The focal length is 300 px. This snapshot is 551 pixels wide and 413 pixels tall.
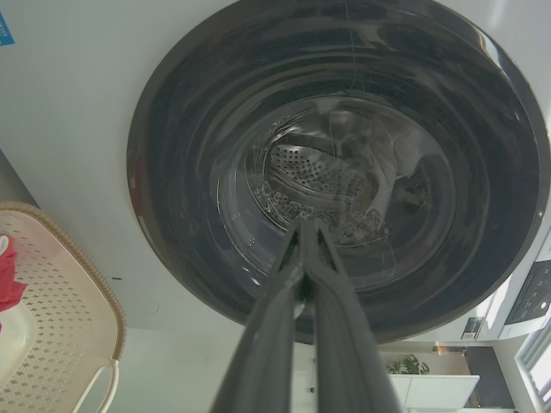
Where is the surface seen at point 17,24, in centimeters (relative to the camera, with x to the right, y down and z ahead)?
(-27.3, -19.3, 32.9)

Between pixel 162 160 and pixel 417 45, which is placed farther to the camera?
pixel 162 160

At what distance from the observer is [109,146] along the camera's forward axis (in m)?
0.388

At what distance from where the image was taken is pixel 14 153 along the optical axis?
0.428m

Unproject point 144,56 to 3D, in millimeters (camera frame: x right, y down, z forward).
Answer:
(-134, -155, 321)

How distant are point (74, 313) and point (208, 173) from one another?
31.7 cm

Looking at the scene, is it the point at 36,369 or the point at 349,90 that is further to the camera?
the point at 36,369

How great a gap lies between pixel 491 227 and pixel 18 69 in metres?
0.570

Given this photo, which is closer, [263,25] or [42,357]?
[263,25]

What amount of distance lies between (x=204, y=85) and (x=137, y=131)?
0.093 meters

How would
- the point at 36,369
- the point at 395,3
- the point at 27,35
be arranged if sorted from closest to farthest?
the point at 395,3 < the point at 27,35 < the point at 36,369

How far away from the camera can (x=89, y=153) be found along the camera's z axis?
1.314ft

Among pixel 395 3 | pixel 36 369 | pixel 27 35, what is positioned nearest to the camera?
pixel 395 3

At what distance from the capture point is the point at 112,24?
0.311m

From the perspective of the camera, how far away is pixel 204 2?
284 mm

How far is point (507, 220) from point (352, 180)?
0.190m

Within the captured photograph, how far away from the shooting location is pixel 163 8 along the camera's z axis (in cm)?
29.5

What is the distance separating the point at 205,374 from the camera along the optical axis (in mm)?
1095

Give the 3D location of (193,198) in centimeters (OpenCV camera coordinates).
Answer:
(-10.4, -1.1, 39.7)

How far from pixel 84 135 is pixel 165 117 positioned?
13.7cm

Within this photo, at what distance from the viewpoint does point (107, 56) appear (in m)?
0.330

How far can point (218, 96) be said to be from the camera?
0.313 m

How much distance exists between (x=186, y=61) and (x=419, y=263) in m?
0.372
